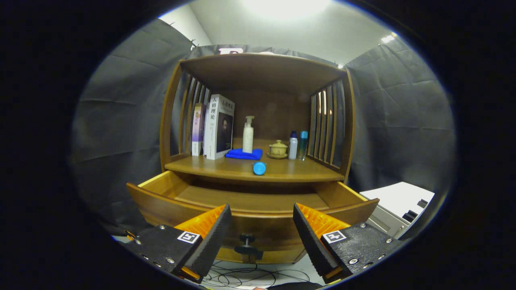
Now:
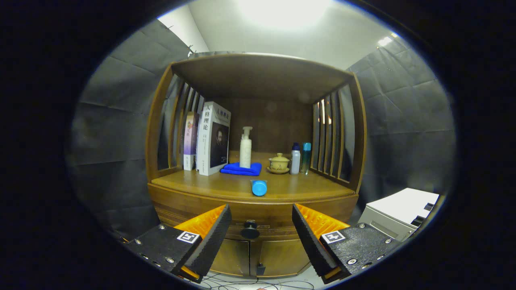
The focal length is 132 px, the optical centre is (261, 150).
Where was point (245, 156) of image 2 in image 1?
[247, 142]
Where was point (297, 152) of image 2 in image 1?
[295, 139]
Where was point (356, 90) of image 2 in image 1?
[348, 86]
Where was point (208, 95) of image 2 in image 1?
[213, 87]
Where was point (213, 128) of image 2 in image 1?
[219, 118]
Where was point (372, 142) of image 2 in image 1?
[370, 135]
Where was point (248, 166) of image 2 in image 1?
[250, 151]
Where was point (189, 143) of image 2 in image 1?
[197, 131]
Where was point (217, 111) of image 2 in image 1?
[222, 102]
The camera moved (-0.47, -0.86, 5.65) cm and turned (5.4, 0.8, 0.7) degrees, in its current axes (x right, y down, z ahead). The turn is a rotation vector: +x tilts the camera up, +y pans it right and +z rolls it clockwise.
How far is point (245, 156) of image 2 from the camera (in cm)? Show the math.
Match in image 1: (247, 142)
Lens distortion: small
With the camera's turn undone = (247, 142) rotated by (-5.4, -0.8, -0.7) degrees = (245, 155)
Shift in y = 155 − 156 = -1 px, too small to triangulate
Estimated depth ≈ 50.6 cm
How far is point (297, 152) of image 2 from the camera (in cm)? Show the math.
Match in image 1: (295, 139)
Lens distortion: small
With the camera's turn undone = (295, 139) rotated by (-5.4, -0.8, -0.7) degrees = (293, 151)
Shift in x = 293 − 297 = -4 px, too small to triangulate
Estimated depth ≈ 49.1 cm
